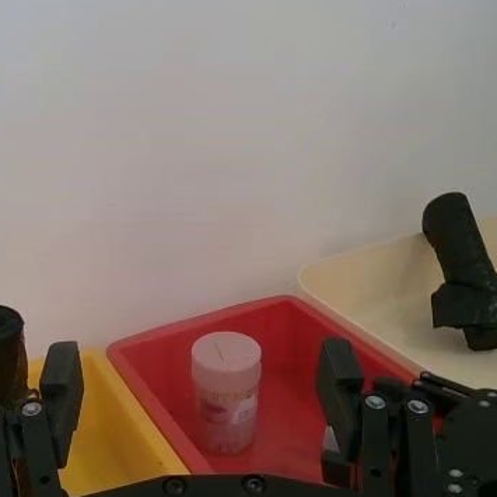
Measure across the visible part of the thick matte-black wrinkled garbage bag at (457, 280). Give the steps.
Actual span ≈ 15.9 cm
Endpoints: (427, 207), (487, 349)
Span in the image = sqrt((487 - 427)^2 + (349 - 207)^2) = 154 px
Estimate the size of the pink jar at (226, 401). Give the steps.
Actual span ≈ 9.4 cm
Endpoints: (226, 332), (226, 454)
Span in the image = 454 - 332 = 122 px
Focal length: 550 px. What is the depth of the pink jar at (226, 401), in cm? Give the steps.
Depth = focal length * actual span / span in the image = 550 * 9.4 / 122 = 42.4 cm
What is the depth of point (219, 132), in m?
0.498
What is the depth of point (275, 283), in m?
0.619
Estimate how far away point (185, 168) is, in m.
0.498
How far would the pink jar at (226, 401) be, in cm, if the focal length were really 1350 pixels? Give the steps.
Depth = focal length * actual span / span in the image = 1350 * 9.4 / 122 = 104.0 cm
